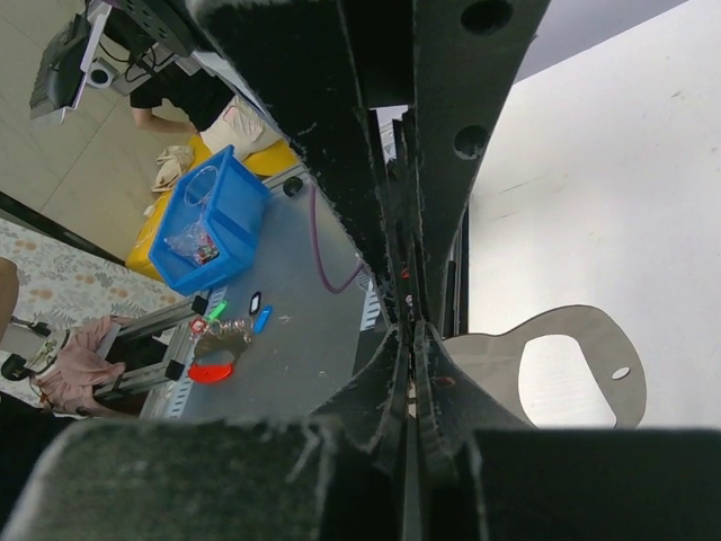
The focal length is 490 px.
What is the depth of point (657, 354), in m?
0.39
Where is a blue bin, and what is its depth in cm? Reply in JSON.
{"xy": [236, 203], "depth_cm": 86.1}
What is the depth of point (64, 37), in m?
0.70
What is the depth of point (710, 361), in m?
0.37
